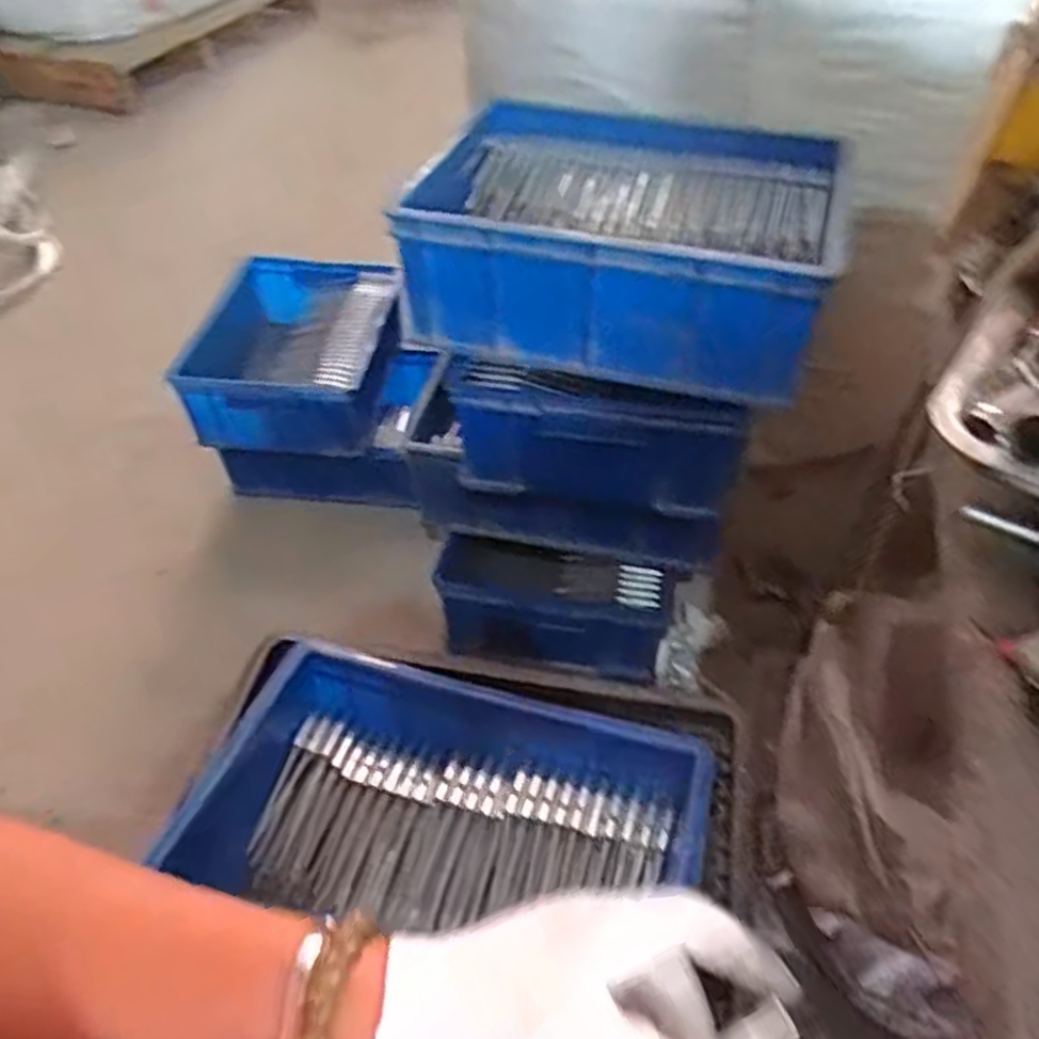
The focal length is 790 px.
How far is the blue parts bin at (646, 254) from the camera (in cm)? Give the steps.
Opposite edges: (387, 217), (841, 272)
Physical size ~ 47.2 cm
Apparent size = sqrt((841 - 387)**2 + (272 - 217)**2) = 457 px
Distance from the camera = focal length * physical size / apparent size = 790 * 47.2 / 457 = 81.6 cm
